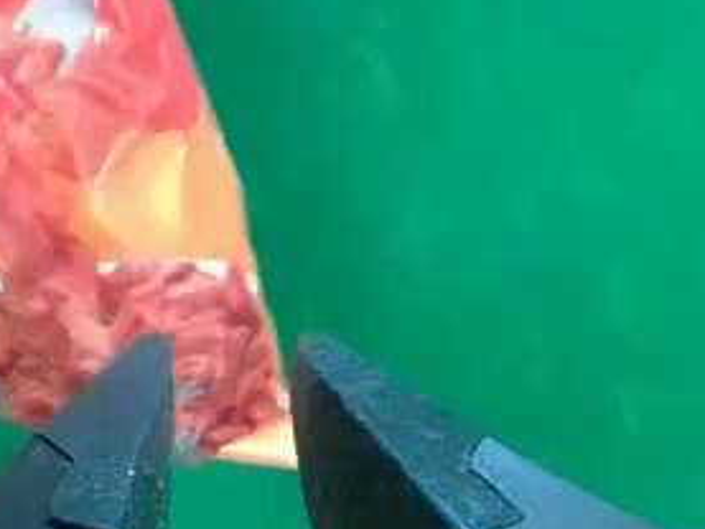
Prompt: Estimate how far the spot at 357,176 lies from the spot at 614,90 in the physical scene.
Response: 7.2 cm

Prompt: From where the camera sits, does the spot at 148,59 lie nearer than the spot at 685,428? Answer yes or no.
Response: yes

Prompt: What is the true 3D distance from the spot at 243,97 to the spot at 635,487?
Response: 14.9 cm

